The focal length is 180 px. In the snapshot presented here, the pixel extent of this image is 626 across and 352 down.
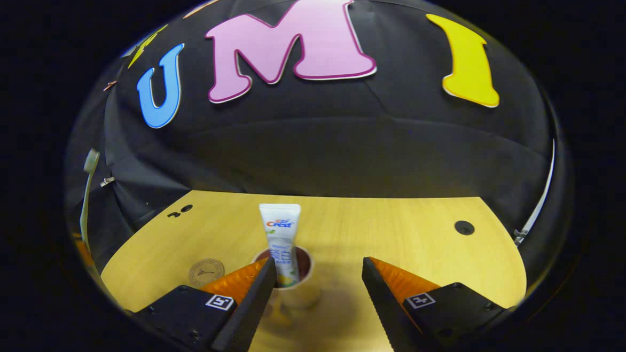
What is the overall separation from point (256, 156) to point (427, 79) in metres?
0.444

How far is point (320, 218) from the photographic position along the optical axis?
1.271 feet

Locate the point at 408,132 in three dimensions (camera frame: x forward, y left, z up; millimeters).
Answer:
(305, -195, 104)

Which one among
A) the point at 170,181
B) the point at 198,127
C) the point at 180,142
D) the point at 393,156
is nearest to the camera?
the point at 393,156

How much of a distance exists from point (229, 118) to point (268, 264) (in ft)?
1.207

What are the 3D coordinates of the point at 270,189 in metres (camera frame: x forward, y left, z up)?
(0.508, 0.131, -0.045)

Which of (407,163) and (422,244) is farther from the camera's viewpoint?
(407,163)

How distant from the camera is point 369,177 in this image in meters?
0.396

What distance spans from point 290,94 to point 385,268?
34.4 centimetres

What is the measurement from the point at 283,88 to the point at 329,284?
0.405 metres

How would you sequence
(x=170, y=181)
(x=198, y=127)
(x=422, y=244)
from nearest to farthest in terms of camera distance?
(x=422, y=244), (x=198, y=127), (x=170, y=181)

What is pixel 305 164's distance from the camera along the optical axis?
41.0 centimetres

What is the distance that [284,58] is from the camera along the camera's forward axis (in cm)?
25.3

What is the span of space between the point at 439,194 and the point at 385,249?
0.256m

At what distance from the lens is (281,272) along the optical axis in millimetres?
164

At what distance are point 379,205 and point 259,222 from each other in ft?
1.005

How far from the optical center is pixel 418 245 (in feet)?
0.830

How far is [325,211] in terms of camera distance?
41.3 cm

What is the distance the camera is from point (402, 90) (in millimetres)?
257

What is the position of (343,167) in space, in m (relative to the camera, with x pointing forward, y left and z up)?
(0.394, -0.070, 0.023)

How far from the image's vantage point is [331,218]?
1.260 ft

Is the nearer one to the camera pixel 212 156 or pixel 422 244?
pixel 422 244
